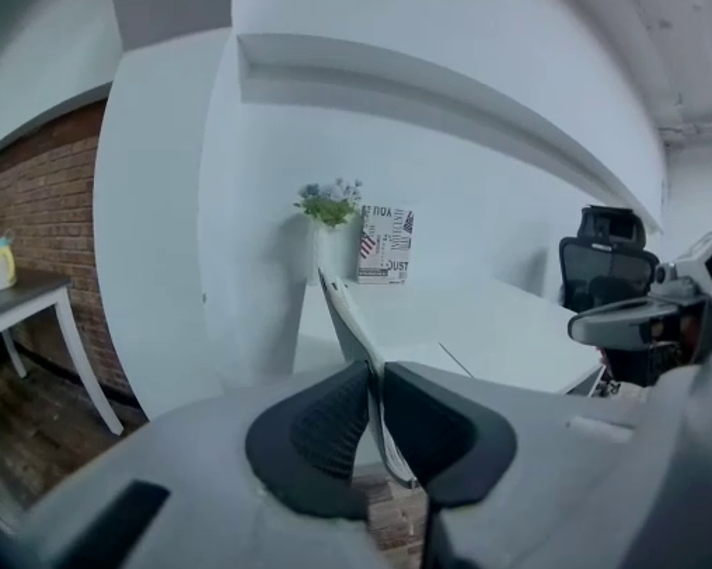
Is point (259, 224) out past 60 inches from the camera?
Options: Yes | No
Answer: No
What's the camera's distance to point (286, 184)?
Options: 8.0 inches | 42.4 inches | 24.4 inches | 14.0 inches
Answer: 24.4 inches
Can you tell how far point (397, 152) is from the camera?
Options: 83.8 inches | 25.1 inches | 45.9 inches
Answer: 25.1 inches
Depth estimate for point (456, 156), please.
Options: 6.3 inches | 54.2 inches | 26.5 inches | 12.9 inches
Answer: 26.5 inches
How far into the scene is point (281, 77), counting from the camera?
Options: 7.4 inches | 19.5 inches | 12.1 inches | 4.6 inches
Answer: 19.5 inches
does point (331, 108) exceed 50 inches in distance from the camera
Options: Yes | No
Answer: No
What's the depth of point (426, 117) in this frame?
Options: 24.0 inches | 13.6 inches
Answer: 24.0 inches
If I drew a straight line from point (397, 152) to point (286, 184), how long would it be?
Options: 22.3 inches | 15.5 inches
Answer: 15.5 inches
